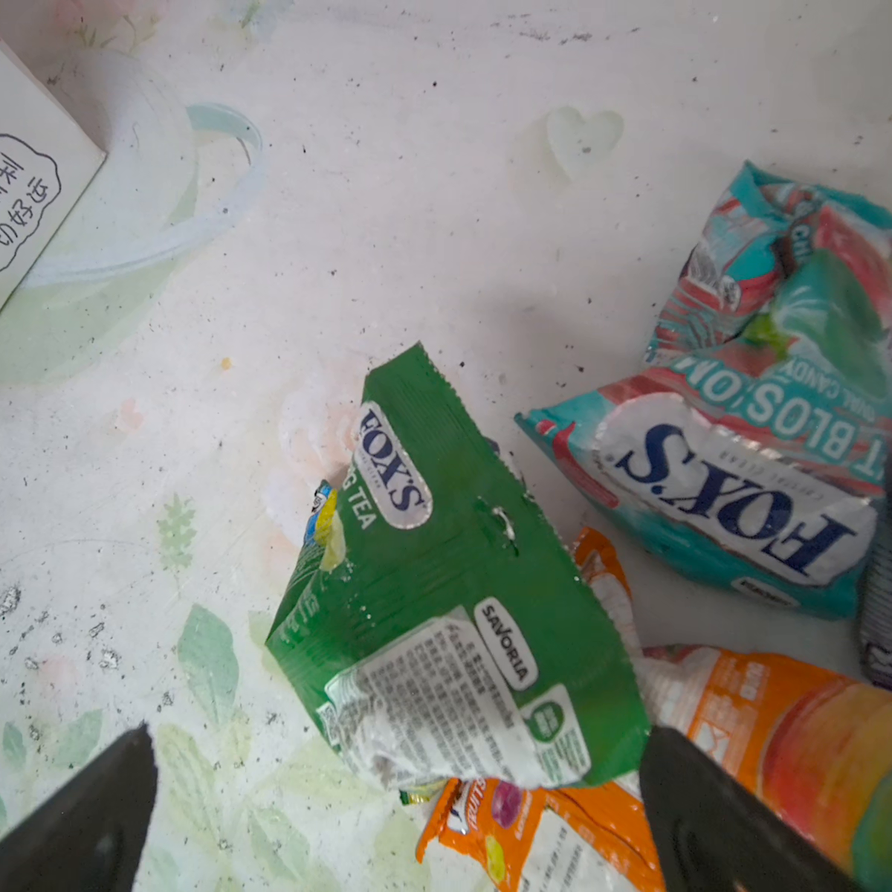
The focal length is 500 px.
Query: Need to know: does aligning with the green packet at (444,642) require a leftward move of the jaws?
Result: nope
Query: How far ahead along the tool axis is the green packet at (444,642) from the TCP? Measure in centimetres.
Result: 3.2
